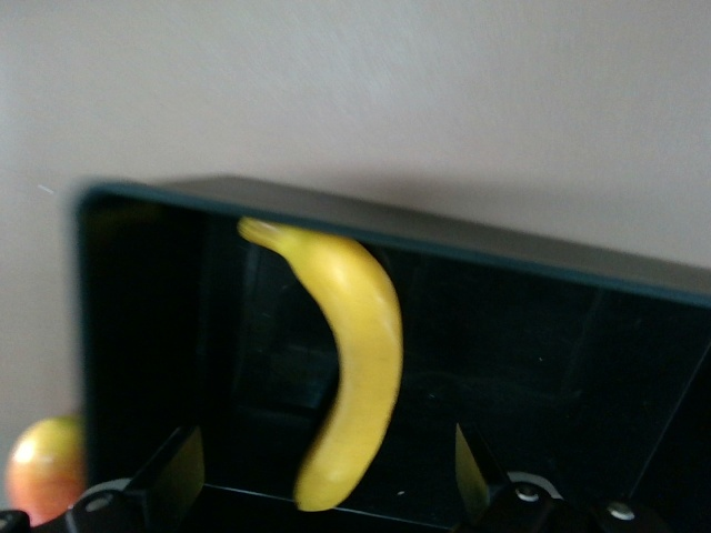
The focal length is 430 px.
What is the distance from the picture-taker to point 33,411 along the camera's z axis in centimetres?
29.6

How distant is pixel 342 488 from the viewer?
0.259m

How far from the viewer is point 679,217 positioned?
0.233 metres

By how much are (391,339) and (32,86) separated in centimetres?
23.0

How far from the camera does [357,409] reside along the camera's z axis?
0.236 metres

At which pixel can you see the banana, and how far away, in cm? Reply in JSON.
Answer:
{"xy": [350, 355], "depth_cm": 22.8}

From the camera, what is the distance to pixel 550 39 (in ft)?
0.681

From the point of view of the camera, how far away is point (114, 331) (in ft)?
0.575

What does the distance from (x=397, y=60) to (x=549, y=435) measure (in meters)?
0.249

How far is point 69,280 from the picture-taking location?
0.858 ft

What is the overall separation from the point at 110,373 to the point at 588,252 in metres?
0.243

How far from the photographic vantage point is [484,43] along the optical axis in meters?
0.209

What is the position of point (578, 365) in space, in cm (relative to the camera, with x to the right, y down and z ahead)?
(13.5, 5.8, 26.4)

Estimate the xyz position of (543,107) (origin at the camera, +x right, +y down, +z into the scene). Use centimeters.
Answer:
(9.4, -8.4, 21.8)

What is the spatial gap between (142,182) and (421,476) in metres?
0.260

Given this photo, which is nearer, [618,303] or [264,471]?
[618,303]

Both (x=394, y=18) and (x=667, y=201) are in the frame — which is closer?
(x=394, y=18)
